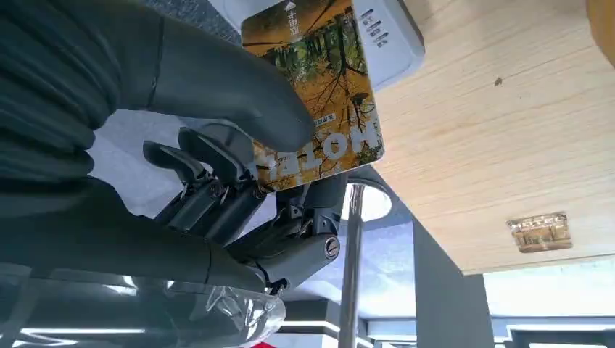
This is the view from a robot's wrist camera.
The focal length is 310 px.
Operator: Find the real distance, not the image one, between the white sensor at (391, 35) and the wooden table at (492, 159). Measure in cm.
Robot: ~16.8 cm
Operator: Find the real distance, not the image one, between the point at (450, 217) and the point at (451, 204). Measure in cm.
Robot: ~3.0 cm
Operator: Find the real distance, not the image one, between the point at (428, 25) and the point at (506, 72). Measure in cm.
Robot: ~6.7 cm
Operator: Find the real distance, not the image one, between the point at (457, 170) and the point at (555, 305). Measure in cm.
Robot: ~273.3 cm
Operator: The white sensor at (391, 35) or the wooden table at (492, 159), farther from camera?
Robot: the wooden table
Operator: The point at (555, 305) further away than the point at (428, 25)? True or false?
Robot: true
Operator: The point at (450, 217) is how far from the camera (cm)?
Robot: ~36.2 cm
